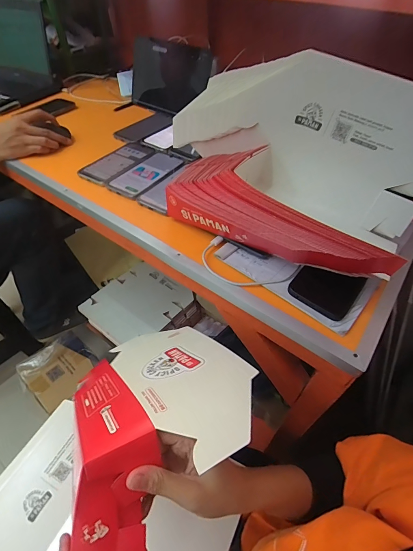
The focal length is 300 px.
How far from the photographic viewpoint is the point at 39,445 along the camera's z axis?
485 millimetres

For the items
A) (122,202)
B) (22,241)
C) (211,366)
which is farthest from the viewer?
(22,241)

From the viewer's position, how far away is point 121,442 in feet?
0.828

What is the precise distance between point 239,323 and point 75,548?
1.005 ft

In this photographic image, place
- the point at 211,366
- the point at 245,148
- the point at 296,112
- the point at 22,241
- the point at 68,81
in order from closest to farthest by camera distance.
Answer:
the point at 211,366, the point at 296,112, the point at 245,148, the point at 22,241, the point at 68,81

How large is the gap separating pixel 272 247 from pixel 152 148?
437 mm

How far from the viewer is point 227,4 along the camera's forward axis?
0.852m

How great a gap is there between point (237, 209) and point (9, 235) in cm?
71.0

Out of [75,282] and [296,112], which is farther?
[75,282]

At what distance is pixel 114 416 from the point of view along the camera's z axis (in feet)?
0.927

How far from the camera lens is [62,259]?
1060mm

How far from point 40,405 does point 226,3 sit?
126.0 centimetres

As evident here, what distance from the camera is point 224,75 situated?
0.453 meters

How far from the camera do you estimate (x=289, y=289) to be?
41.3 cm

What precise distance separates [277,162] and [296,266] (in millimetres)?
171

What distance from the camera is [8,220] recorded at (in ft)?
2.603

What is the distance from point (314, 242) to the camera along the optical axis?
362mm

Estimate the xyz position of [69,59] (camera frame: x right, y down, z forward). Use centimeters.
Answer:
(-46.2, -72.9, 101.4)

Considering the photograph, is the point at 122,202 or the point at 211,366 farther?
the point at 122,202

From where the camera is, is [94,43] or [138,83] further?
[94,43]

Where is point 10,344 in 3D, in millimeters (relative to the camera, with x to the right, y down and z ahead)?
(-719, 254, 1107)

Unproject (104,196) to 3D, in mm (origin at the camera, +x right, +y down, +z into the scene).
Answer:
(-197, -152, 580)

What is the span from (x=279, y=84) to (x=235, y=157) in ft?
0.359
